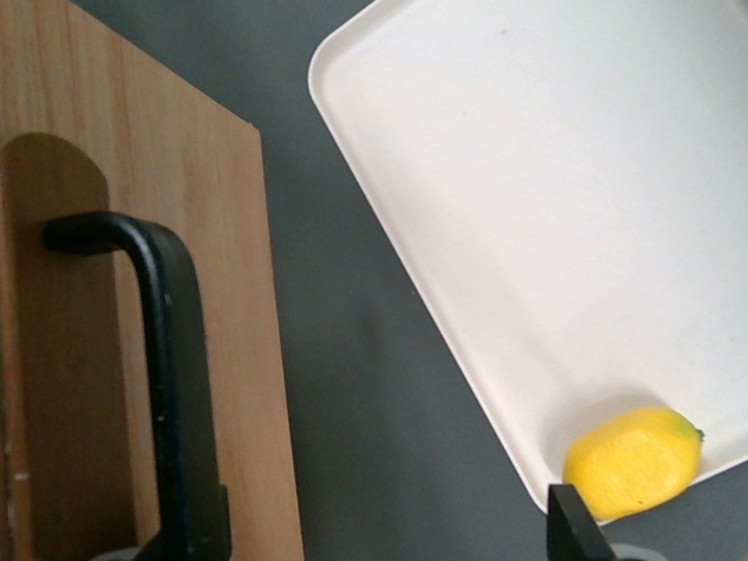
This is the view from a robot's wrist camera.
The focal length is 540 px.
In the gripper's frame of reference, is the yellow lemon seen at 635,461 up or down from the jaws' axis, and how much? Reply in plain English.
The up/down move of the end effector in its own frame that lines it up with the yellow lemon seen at 635,461 is 2.0 in down.
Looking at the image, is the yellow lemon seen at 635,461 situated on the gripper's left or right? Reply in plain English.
The lateral correction needed for the yellow lemon seen at 635,461 is to the right.
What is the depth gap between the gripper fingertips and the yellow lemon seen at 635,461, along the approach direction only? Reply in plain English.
Depth-wise, along the approach, the yellow lemon seen at 635,461 lies in front of the fingers by 5.5 in.
